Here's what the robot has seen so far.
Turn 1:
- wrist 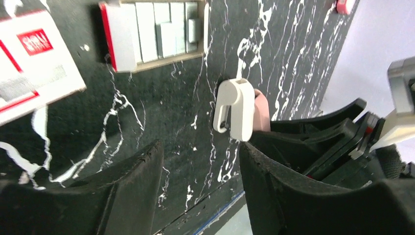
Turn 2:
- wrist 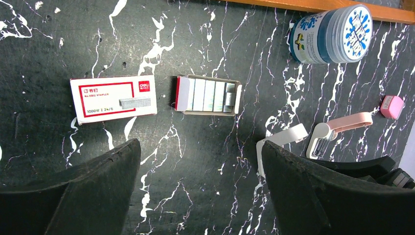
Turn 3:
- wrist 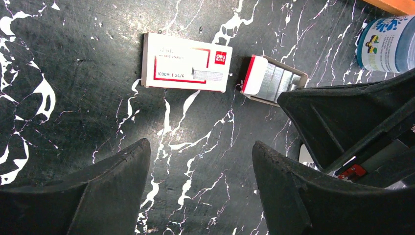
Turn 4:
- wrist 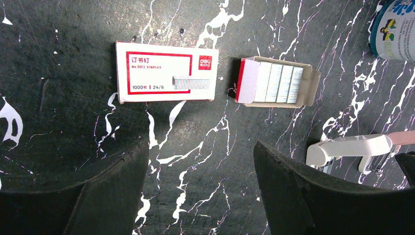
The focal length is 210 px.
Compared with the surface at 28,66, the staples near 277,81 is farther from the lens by 3 inches.
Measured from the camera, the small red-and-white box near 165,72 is 6 inches away.
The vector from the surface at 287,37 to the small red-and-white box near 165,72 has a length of 5 inches.
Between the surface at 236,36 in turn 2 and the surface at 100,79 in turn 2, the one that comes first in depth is the surface at 100,79 in turn 2.
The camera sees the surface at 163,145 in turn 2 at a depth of 9 inches.
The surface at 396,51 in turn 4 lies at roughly 9 inches from the camera.
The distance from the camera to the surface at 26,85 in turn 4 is 5 inches.
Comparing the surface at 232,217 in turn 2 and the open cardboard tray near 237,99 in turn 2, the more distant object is the surface at 232,217 in turn 2.
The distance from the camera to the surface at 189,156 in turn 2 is 10 inches.
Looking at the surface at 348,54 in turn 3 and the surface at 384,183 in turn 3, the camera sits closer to the surface at 384,183 in turn 3.
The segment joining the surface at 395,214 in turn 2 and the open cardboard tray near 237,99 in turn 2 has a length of 8 inches.
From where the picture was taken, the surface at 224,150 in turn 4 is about 8 inches away.
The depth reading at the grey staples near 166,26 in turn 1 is 6 inches.
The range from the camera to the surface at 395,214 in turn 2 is 2 inches.
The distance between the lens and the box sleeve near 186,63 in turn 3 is 6 inches.
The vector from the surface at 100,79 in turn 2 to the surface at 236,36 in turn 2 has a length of 6 inches.
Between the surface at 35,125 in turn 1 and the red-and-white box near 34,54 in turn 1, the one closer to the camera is the red-and-white box near 34,54 in turn 1.
